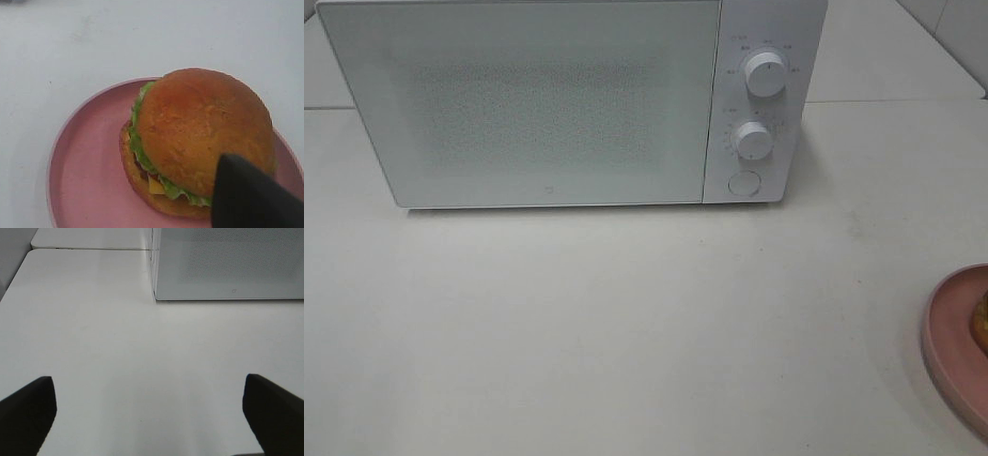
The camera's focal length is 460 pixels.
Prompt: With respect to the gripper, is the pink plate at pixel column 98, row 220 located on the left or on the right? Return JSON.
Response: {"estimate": "right"}

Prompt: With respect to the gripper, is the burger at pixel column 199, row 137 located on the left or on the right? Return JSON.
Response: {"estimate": "right"}

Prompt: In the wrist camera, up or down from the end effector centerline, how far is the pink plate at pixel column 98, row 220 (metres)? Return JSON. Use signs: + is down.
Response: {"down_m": 0.174}

